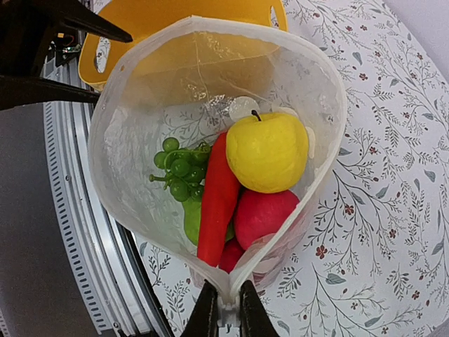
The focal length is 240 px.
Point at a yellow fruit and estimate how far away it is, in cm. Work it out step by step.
Pixel: (267, 149)
Edges: (226, 152), (306, 152)
Size in the image = 306 - 226 = 80 px
True size ~ 6.9 cm
Distance from the camera = focal length * true size / size in the image = 240 * 6.9 / 80 = 20.7 cm
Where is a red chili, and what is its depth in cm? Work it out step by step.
Pixel: (222, 185)
Edges: (203, 196), (236, 202)
Size in the image = sqrt((236 - 203)**2 + (202 - 196)**2) = 34 px
True size ~ 3.1 cm
Distance from the camera = focal length * true size / size in the image = 240 * 3.1 / 34 = 21.9 cm
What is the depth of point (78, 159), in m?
0.387
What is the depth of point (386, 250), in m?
0.299
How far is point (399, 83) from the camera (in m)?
0.357
